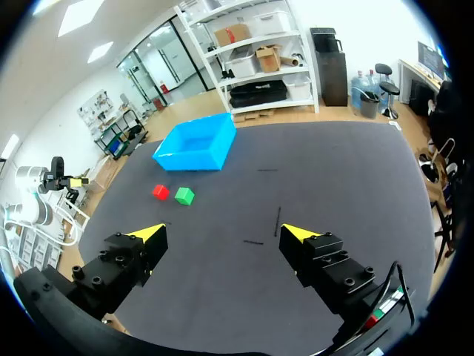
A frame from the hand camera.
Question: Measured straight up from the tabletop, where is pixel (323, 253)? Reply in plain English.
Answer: Its height is 17.9 cm.

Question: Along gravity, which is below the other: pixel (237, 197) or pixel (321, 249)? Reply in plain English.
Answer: It's pixel (237, 197).

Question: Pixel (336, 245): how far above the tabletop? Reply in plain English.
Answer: It's 17.7 cm up.

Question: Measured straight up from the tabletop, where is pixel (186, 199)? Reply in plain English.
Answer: It's 1.8 cm up.

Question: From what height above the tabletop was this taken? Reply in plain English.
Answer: It's 26.5 cm up.

